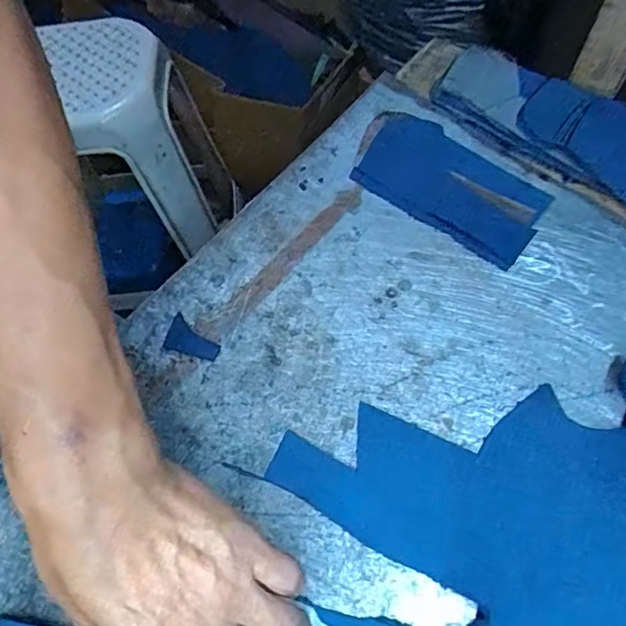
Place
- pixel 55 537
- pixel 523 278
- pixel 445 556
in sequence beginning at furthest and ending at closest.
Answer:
pixel 523 278
pixel 445 556
pixel 55 537

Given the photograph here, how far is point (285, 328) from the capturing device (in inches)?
15.43

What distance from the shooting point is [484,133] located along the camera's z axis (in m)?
0.45

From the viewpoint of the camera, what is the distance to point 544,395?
0.36 m

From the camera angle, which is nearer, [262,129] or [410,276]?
[410,276]

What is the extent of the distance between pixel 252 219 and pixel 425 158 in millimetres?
139

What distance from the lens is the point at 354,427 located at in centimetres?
36.3

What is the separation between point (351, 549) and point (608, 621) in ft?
0.46

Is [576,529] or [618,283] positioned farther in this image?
[618,283]

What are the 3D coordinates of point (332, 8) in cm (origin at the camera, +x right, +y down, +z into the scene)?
(4.5, -72.0, 137.0)

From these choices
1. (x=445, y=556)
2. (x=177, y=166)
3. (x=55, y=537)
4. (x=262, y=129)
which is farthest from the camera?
(x=262, y=129)

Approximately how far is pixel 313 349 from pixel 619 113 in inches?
11.76

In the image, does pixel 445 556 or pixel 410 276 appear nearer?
pixel 445 556

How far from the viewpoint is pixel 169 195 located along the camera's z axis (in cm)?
107.5

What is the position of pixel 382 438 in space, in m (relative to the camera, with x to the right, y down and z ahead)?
(0.043, 0.078, 0.359)

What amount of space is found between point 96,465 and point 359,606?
0.578 ft

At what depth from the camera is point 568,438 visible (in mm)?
349

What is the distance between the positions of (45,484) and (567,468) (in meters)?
0.28

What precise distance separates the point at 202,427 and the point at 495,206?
25.8 cm

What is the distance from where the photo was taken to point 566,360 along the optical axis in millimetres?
378

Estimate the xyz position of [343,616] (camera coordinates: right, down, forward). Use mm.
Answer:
(17, 165, 316)

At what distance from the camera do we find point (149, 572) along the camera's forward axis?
0.771ft

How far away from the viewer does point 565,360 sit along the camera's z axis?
0.38 meters
